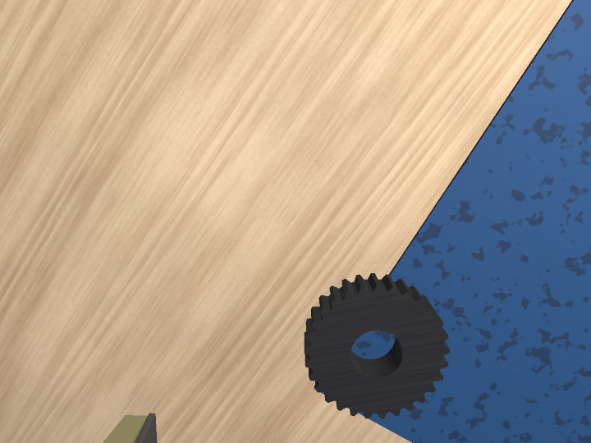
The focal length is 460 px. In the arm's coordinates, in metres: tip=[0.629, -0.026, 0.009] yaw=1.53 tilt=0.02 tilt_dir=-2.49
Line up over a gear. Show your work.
Gear: pixel (385, 372)
Spot straight below the gripper: (371, 340)
Gap right in the image ≈ 0.003 m
Gap up in the image ≈ -0.005 m
Image right, in the arm's axes = (cos(yaw), sin(yaw)) = (cos(1.53), sin(1.53)) = (0.041, 0.999)
Image up, in the arm's axes = (-sin(yaw), cos(yaw)) = (-0.999, 0.041)
Move = gap right × image right + gap up × image up = 0.003 × (0.041, 0.999) + (-0.005) × (-0.999, 0.041) = (0.005, 0.003) m
Goal = tip + move = (0.629, -0.026) + (0.005, 0.003) = (0.634, -0.023) m
Length of the move = √(0.005² + 0.003²) = 0.006 m
Lined up already (within 0.02 m)? 0.006 < 0.02, so yes
